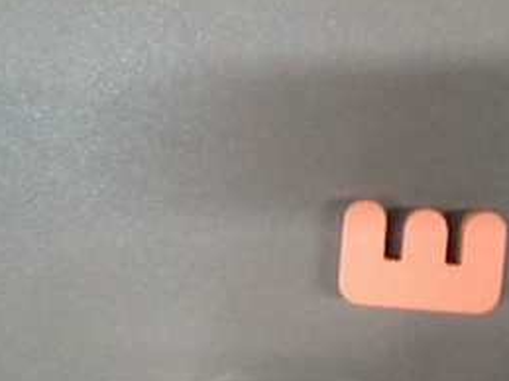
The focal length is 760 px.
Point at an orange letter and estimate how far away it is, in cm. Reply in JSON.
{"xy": [417, 281], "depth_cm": 14.9}
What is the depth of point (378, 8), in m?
0.152
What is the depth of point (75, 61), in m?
0.154
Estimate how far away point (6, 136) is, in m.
0.155
